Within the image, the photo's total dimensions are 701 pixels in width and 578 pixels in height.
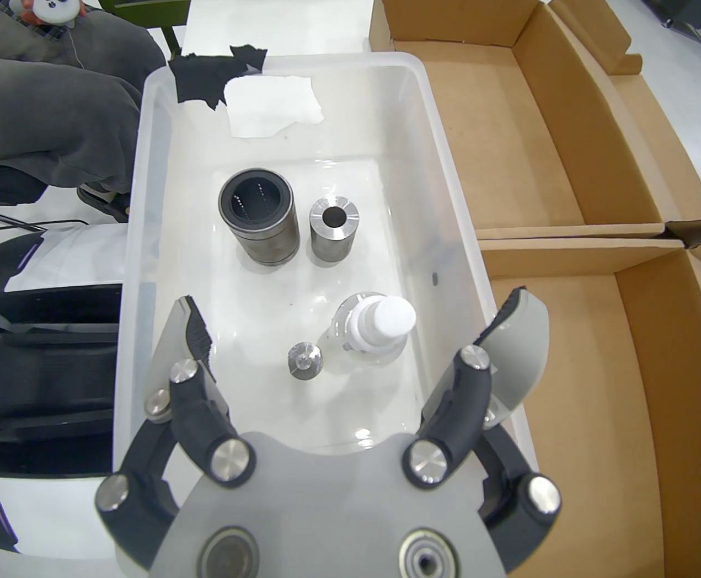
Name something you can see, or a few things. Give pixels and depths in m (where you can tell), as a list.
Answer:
- clear bin (137,230)
- dark bearing (261,221): 0.175 m
- smaller bushing (332,228): 0.199 m
- small steel pin (304,360): 0.177 m

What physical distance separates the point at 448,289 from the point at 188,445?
0.160 m

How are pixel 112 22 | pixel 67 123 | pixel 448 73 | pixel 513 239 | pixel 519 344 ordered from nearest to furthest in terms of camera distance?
1. pixel 519 344
2. pixel 513 239
3. pixel 448 73
4. pixel 67 123
5. pixel 112 22

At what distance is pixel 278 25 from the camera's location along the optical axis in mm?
315

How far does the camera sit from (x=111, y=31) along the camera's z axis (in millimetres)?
385

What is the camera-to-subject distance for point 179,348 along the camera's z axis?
8.9 centimetres

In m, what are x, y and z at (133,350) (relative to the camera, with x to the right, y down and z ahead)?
(-0.107, 0.030, 0.123)

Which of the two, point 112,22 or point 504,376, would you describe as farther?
point 112,22

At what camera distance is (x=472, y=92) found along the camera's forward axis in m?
0.308

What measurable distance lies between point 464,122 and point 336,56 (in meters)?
0.189

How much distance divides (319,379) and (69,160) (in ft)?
1.799

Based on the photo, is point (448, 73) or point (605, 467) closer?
point (605, 467)

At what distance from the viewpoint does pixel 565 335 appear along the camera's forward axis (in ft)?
0.811

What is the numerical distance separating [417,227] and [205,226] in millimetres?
195

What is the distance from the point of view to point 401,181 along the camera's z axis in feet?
0.779

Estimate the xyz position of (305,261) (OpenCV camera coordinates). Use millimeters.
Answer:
(-43, -26, 245)

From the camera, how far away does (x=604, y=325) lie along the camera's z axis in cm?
25.3

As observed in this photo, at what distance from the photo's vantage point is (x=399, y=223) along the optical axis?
0.832 feet
